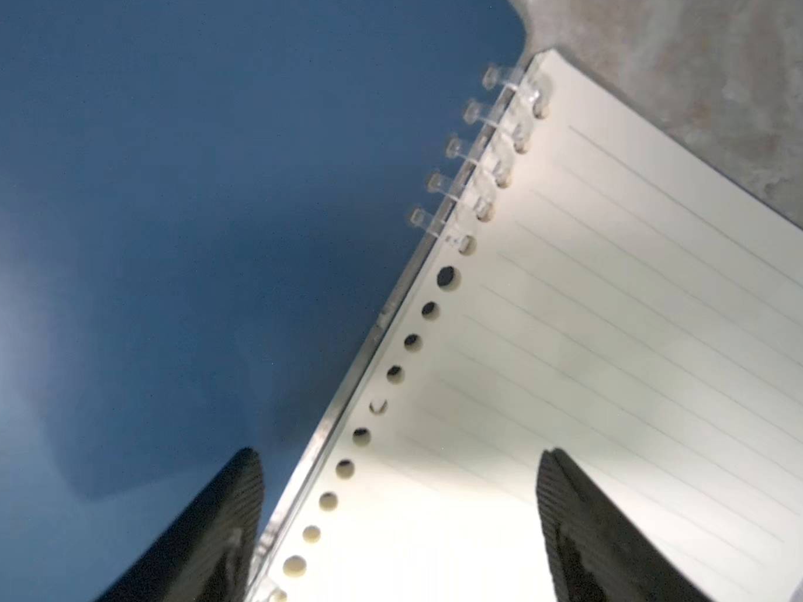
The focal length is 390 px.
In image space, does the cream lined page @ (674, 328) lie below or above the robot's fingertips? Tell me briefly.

In the shot, the cream lined page @ (674, 328) is above the robot's fingertips.

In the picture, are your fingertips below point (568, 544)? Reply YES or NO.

NO.

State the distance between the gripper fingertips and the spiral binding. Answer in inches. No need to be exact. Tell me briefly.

Distance from the fingertips to the spiral binding: 3 in.

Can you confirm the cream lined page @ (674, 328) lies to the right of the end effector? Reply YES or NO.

YES

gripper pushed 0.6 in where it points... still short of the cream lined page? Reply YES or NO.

YES

